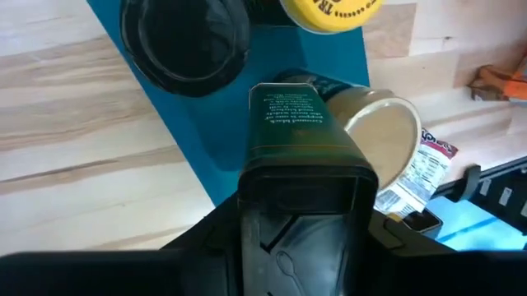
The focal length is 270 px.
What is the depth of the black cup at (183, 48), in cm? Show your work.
True span ≈ 4.2 cm
Edge pixels: (126, 48), (248, 48)
Apparent span = 248 - 126 = 122 px
Distance from the camera = focal length × true span / apparent span = 270 × 4.2 / 122 = 9.3 cm
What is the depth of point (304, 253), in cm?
6.9
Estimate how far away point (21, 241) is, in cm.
20.5
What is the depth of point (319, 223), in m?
0.066
